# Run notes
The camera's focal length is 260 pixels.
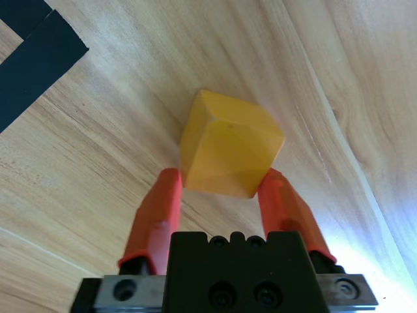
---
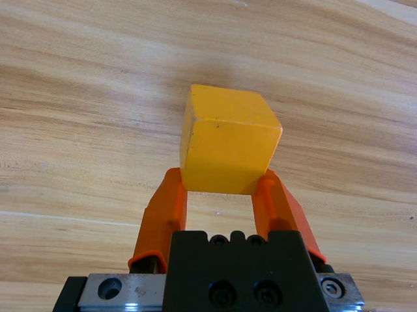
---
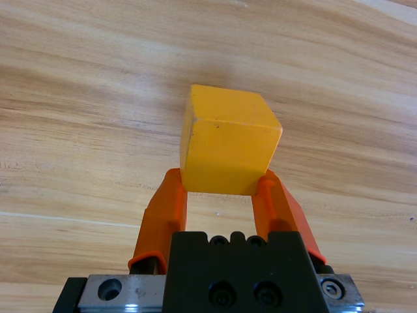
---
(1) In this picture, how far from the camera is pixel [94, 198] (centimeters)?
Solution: 22.4 centimeters.
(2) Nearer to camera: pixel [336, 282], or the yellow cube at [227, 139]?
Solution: Pixel [336, 282].
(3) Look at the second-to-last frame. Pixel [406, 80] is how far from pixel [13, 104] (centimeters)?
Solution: 30.0 centimeters.
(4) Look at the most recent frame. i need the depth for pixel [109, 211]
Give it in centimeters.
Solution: 23.2 centimeters.
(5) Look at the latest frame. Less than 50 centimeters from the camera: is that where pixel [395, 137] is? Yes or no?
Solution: Yes.
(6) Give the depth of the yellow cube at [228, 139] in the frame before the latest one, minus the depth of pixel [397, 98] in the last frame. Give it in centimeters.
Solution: -10.1 centimeters.
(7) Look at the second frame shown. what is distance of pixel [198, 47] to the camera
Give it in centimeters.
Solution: 17.7 centimeters.
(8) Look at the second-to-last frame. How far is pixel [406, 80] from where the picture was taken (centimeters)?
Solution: 20.1 centimeters.
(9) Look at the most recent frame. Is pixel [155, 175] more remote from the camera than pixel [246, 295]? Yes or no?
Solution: Yes.
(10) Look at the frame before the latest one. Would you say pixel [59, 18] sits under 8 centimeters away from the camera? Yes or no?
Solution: No.
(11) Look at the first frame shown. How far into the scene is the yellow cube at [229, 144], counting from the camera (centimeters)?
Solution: 11.3 centimeters.
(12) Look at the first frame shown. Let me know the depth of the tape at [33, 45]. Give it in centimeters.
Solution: 11.7 centimeters.
